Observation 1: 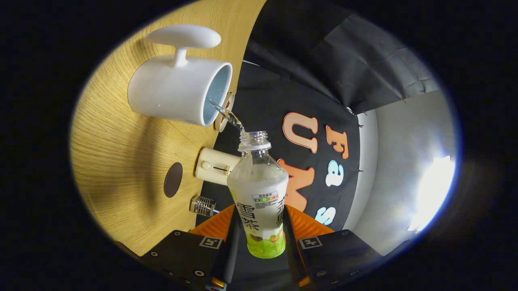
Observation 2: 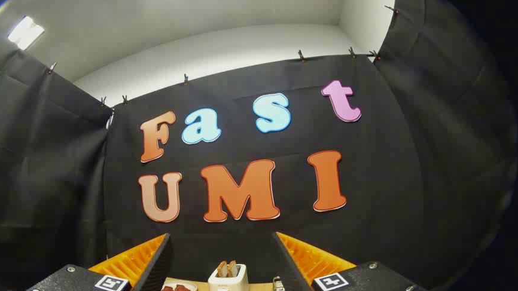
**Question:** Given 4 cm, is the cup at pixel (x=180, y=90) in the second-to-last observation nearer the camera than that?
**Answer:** no

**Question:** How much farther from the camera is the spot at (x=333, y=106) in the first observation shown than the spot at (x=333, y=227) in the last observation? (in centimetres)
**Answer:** 31.3 cm

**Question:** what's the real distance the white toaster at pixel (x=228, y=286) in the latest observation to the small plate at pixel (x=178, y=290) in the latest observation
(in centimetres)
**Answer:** 31.2 cm

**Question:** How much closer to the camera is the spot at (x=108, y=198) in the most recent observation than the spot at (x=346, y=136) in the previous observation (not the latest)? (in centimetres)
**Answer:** 17.4 cm

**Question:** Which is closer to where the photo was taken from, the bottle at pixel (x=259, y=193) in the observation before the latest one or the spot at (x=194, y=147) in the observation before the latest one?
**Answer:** the bottle at pixel (x=259, y=193) in the observation before the latest one

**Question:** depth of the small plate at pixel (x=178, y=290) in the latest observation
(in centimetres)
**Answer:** 54.4 cm

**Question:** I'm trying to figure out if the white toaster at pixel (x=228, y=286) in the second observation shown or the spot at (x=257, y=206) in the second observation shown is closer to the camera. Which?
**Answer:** the white toaster at pixel (x=228, y=286) in the second observation shown

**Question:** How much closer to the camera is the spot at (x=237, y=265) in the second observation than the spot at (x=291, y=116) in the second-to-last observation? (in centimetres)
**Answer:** 20.1 cm

